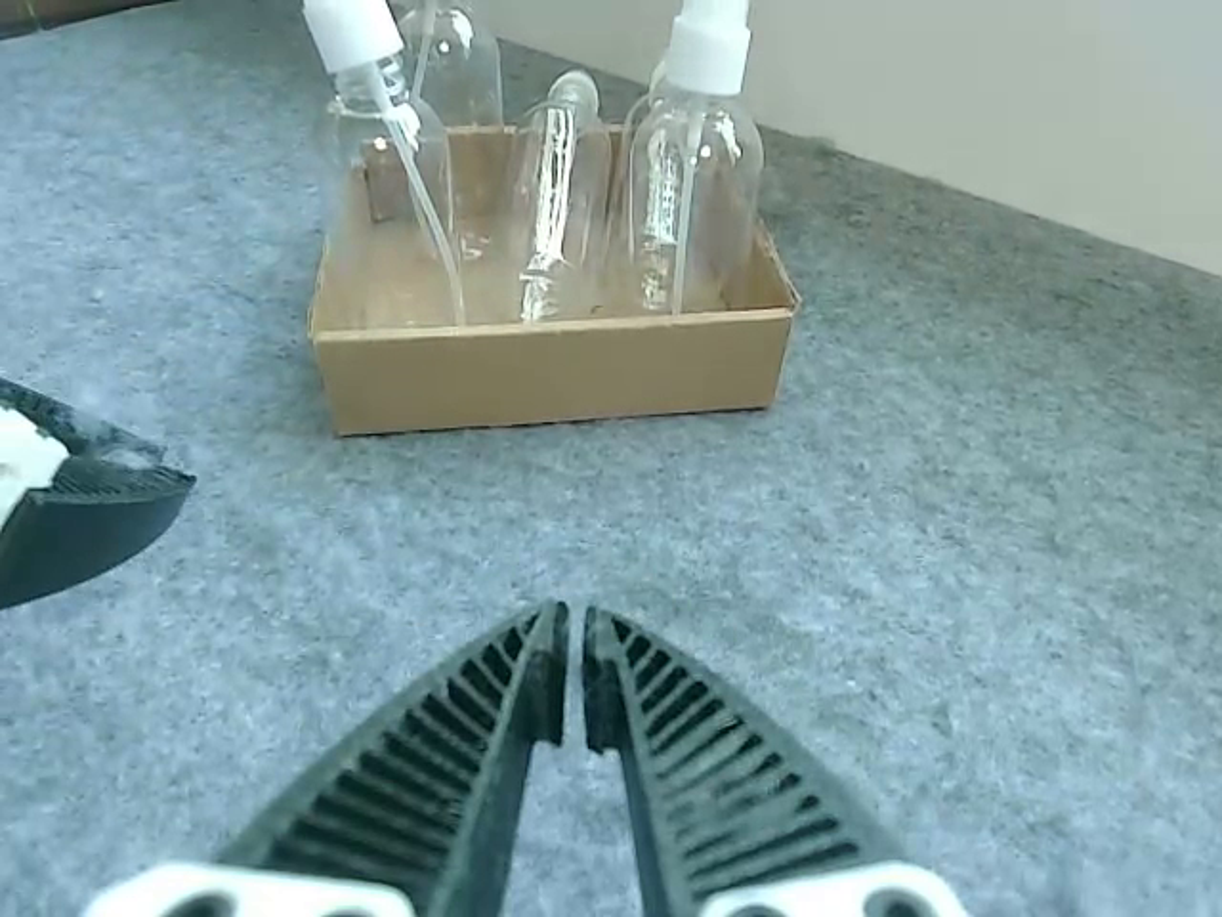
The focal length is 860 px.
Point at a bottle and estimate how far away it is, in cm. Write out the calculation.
Position in the image: (690, 201)
Edges: (628, 147), (762, 165)
Span in the image = √((762 - 628)² + (165 - 147)²) = 135 px
True span ≈ 4.4 cm
Depth = focal length · true span / span in the image = 860 · 4.4 / 135 = 28.0 cm
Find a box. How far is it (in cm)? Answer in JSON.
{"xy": [392, 381], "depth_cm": 27.0}
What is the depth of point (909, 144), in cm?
44.6
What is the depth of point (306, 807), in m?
0.08
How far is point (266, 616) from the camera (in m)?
0.23
